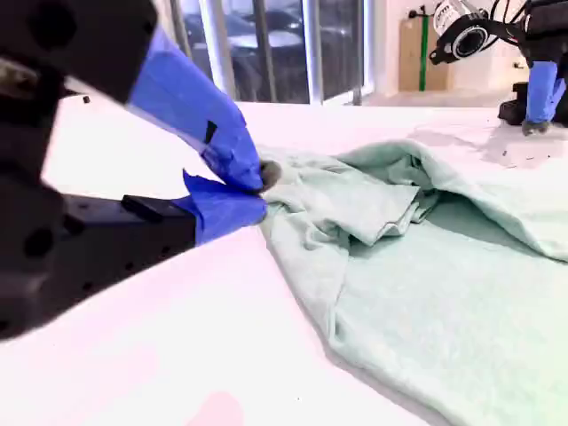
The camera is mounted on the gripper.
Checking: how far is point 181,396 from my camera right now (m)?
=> Approximately 0.126 meters
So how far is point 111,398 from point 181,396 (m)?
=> Approximately 0.023 meters
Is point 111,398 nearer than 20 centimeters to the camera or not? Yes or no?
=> Yes
